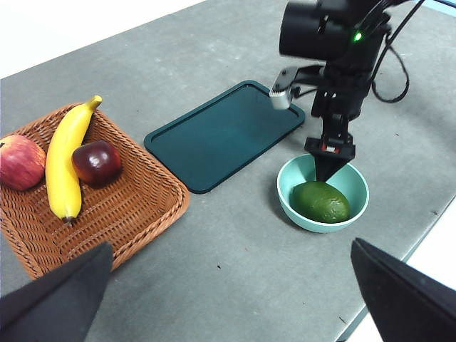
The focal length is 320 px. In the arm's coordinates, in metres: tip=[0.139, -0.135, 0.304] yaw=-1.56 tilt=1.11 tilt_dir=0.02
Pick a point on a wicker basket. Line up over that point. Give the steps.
Wicker basket: pixel (136, 206)
Spot straight below the gripper: below the image
Gap right in the image ≈ -0.147 m
Gap up in the image ≈ 0.216 m
Image right, in the arm's axes = (cos(yaw), sin(yaw)) = (cos(-1.56), sin(-1.56)) = (0.011, -1.000)
Image up, in the arm's axes = (-sin(yaw), cos(yaw)) = (1.000, 0.011)
Move = gap right · image right + gap up · image up = -0.147 · (0.011, -1.000) + 0.216 · (1.000, 0.011) = (0.214, 0.149) m
Target = tip + move = (0.139, -0.135) + (0.214, 0.149) = (0.353, 0.014) m
Length of the move = √(0.214² + 0.149²) = 0.261 m
Lined up already (within 0.02 m)? 0.261 ≥ 0.02, so no
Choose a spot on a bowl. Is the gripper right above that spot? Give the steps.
Bowl: pixel (288, 182)
Spot straight below the gripper: below the image
Gap right in the image ≈ 0.073 m
Gap up in the image ≈ 0.251 m
Image right, in the arm's axes = (cos(yaw), sin(yaw)) = (cos(-1.56), sin(-1.56)) = (0.011, -1.000)
Image up, in the arm's axes = (-sin(yaw), cos(yaw)) = (1.000, 0.011)
Move = gap right · image right + gap up · image up = 0.073 · (0.011, -1.000) + 0.251 · (1.000, 0.011) = (0.252, -0.070) m
Target = tip + move = (0.139, -0.135) + (0.252, -0.070) = (0.391, -0.205) m
Length of the move = √(0.252² + (-0.070)²) = 0.262 m
Lined up (within 0.02 m)? 0.262 ≥ 0.02, so no
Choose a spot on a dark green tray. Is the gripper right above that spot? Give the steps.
Dark green tray: pixel (224, 136)
Spot straight below the gripper: below the image
Gap right in the image ≈ -0.023 m
Gap up in the image ≈ 0.359 m
Image right, in the arm's axes = (cos(yaw), sin(yaw)) = (cos(-1.56), sin(-1.56)) = (0.011, -1.000)
Image up, in the arm's axes = (-sin(yaw), cos(yaw)) = (1.000, 0.011)
Move = gap right · image right + gap up · image up = -0.023 · (0.011, -1.000) + 0.359 · (1.000, 0.011) = (0.359, 0.027) m
Target = tip + move = (0.139, -0.135) + (0.359, 0.027) = (0.498, -0.108) m
Length of the move = √(0.359² + 0.027²) = 0.360 m
Lined up (within 0.02 m)? 0.360 ≥ 0.02, so no
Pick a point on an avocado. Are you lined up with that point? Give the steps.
Avocado: pixel (320, 201)
Spot straight below the gripper: below the image
Gap right in the image ≈ 0.109 m
Gap up in the image ≈ 0.207 m
Image right, in the arm's axes = (cos(yaw), sin(yaw)) = (cos(-1.56), sin(-1.56)) = (0.011, -1.000)
Image up, in the arm's axes = (-sin(yaw), cos(yaw)) = (1.000, 0.011)
Move = gap right · image right + gap up · image up = 0.109 · (0.011, -1.000) + 0.207 · (1.000, 0.011) = (0.208, -0.107) m
Target = tip + move = (0.139, -0.135) + (0.208, -0.107) = (0.347, -0.242) m
Length of the move = √(0.208² + (-0.107)²) = 0.234 m
Lined up (within 0.02 m)? 0.234 ≥ 0.02, so no
